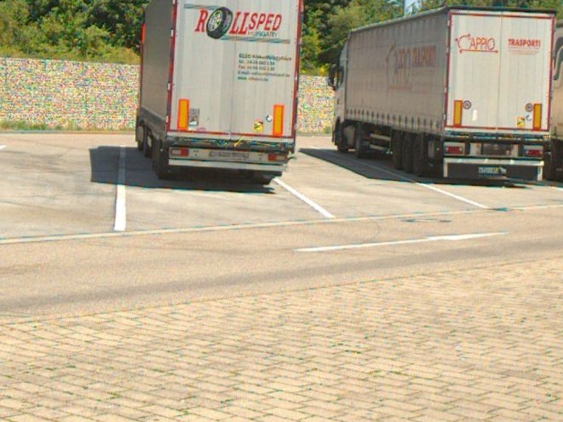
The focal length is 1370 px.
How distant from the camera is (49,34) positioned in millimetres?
55420

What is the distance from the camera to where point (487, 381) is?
792 cm

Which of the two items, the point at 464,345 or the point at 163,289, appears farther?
the point at 163,289

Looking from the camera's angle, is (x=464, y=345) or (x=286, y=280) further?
(x=286, y=280)

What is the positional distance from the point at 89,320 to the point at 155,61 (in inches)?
931

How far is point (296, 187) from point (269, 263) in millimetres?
14439

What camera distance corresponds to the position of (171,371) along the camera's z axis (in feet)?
25.2

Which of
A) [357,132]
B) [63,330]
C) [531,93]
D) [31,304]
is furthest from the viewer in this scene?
[357,132]

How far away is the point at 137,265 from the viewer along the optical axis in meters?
14.3

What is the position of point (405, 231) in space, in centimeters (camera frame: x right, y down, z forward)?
(172, 27, 1958)

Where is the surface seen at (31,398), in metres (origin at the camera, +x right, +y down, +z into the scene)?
(-1.24, 0.89, 6.82)

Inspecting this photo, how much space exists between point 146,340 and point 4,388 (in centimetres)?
172

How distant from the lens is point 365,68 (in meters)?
42.6

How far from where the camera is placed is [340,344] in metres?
8.76

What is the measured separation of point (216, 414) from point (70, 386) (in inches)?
35.9

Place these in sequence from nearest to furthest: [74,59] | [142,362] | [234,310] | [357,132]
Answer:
[142,362] → [234,310] → [357,132] → [74,59]

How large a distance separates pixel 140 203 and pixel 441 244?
7.24 meters

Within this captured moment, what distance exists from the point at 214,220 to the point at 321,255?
18.0 feet

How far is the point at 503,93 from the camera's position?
1287 inches

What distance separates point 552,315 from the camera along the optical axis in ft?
34.2

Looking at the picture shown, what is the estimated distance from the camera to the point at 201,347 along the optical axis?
27.5 ft

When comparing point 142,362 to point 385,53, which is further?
point 385,53

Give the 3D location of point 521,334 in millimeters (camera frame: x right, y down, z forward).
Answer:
(1619, 789, 9558)
